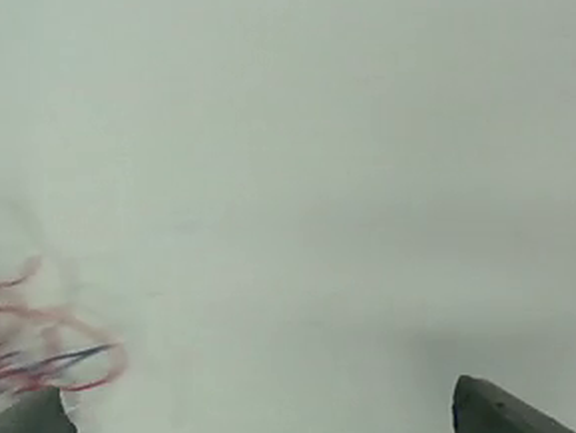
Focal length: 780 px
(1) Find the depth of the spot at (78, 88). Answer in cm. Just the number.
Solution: 41.4
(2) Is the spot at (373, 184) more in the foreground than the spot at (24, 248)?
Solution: yes
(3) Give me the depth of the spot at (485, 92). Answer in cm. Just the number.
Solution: 34.4
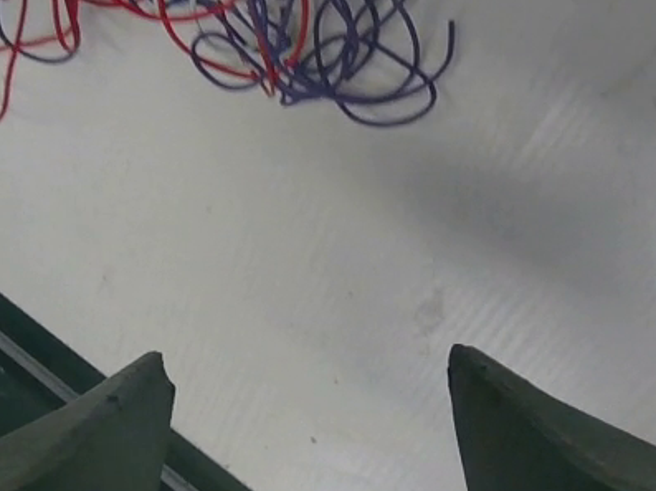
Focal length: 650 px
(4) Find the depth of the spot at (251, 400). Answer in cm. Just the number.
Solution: 26.6
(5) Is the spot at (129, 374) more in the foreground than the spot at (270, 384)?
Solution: yes
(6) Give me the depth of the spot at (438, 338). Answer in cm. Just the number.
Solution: 22.9
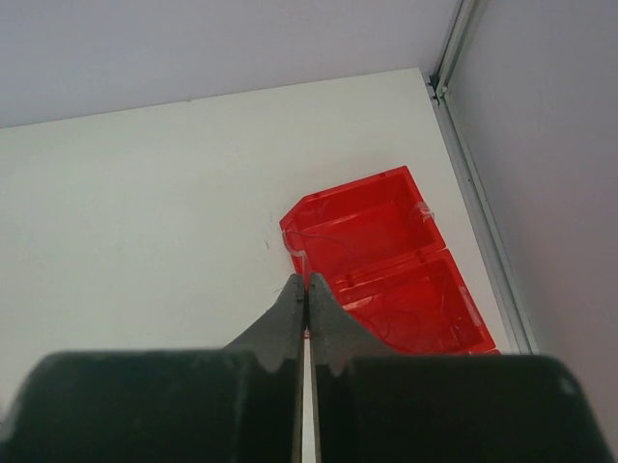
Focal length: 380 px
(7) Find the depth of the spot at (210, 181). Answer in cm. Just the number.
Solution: 58.0
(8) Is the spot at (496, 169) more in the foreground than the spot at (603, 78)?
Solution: no
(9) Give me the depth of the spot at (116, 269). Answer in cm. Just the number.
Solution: 53.4
